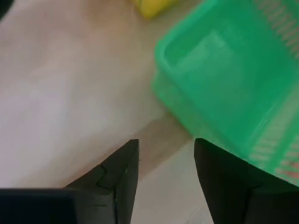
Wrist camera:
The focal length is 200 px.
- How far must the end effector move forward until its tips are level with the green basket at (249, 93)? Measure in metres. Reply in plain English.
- Along the tool axis, the green basket at (249, 93) sits beyond the tool tip by 0.066 m.
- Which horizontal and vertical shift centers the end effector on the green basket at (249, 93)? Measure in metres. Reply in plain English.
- To line the gripper up with the green basket at (249, 93), it should move 0.071 m right and 0.014 m up.
